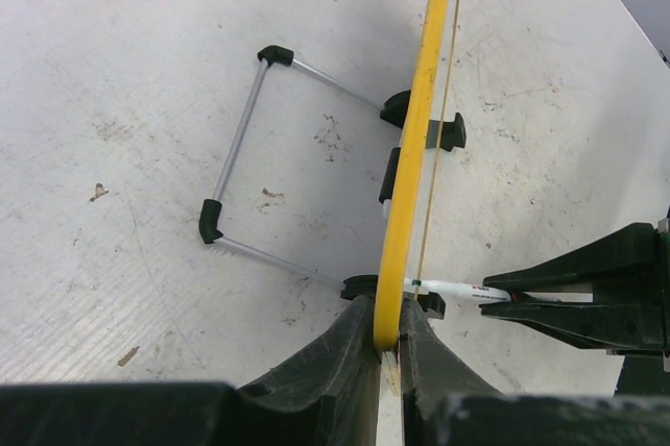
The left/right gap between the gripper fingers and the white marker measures 44 mm to the right.
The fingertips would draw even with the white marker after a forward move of 91 mm.
